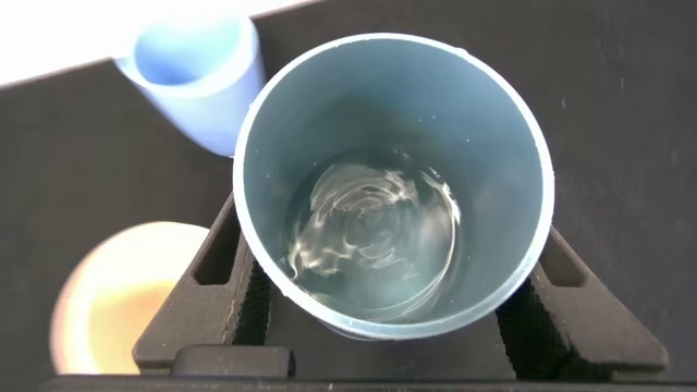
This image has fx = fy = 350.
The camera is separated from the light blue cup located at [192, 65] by 24.8 cm.
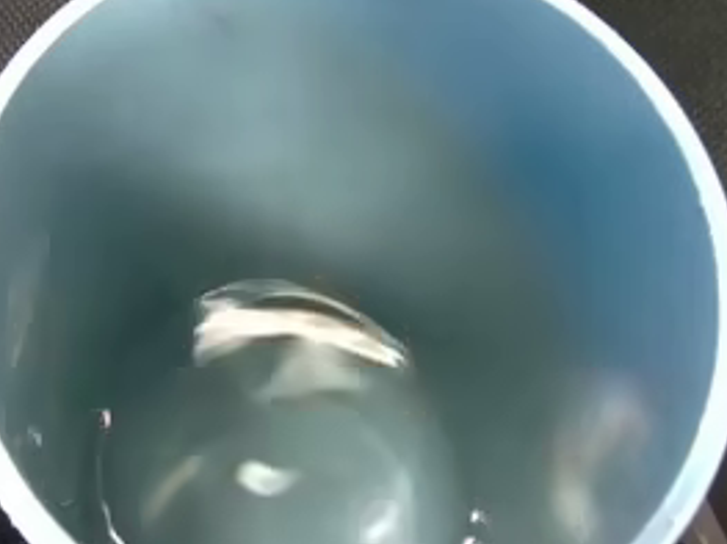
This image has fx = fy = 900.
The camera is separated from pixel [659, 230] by 9.6 cm.
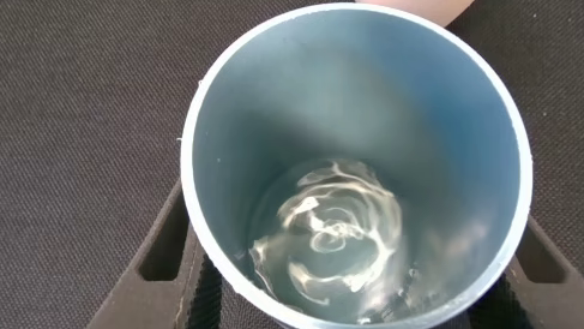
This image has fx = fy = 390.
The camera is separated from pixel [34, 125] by 20.1 cm.
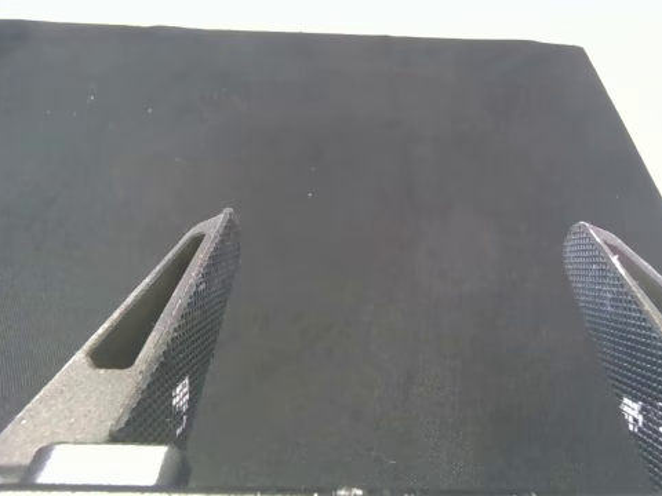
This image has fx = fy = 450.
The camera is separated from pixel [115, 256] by 38.5 cm.
